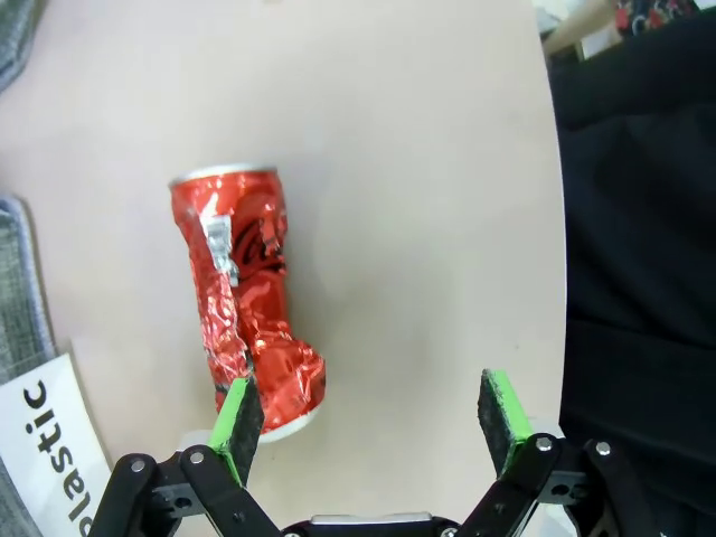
Between point (468, 304) and point (213, 60), the one that comes first in depth is point (213, 60).
When point (307, 350) and point (329, 455) are compared by camera distance, the farther is point (329, 455).
The estimated depth of point (524, 256) from the camera is 0.254 meters.
Point (222, 116) sits 0.197 meters from the camera.
